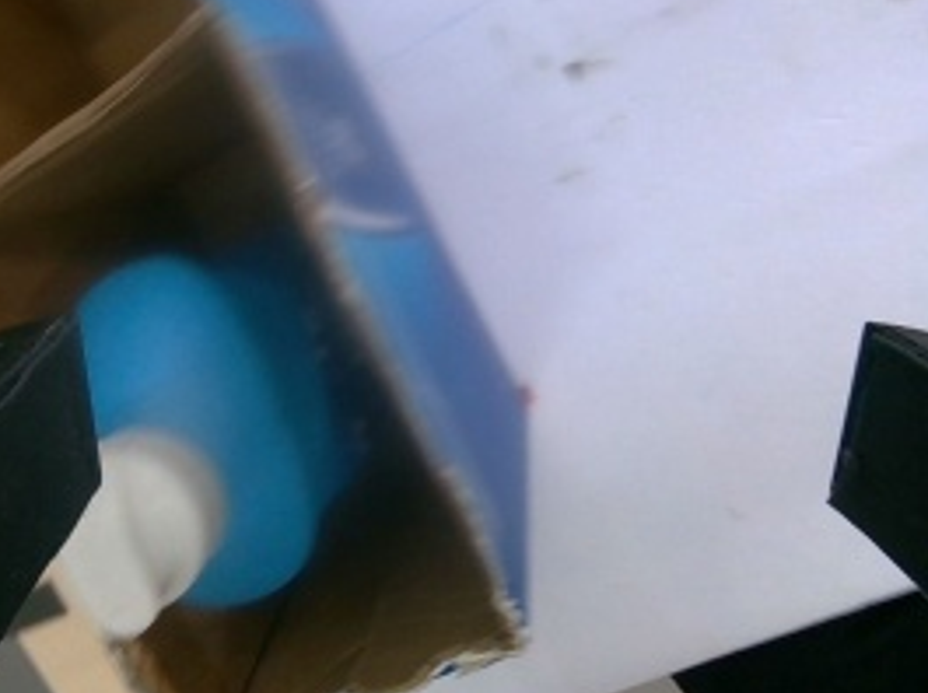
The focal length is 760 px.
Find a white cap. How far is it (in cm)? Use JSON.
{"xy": [145, 540], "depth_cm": 13.6}
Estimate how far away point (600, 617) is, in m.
0.34
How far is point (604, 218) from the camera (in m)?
0.31
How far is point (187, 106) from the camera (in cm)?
20.0
